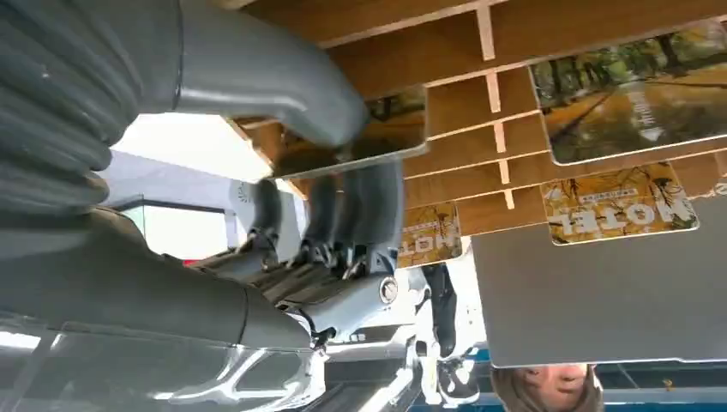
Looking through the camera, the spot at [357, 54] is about 14.3 cm away.
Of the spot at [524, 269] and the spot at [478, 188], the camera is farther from the spot at [524, 269].
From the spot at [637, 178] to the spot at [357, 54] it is 13.6 cm.
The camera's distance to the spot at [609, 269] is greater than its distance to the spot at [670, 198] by 13.8 cm.
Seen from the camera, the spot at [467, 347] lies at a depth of 200.7 cm.
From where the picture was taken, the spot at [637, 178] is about 16.6 cm away.
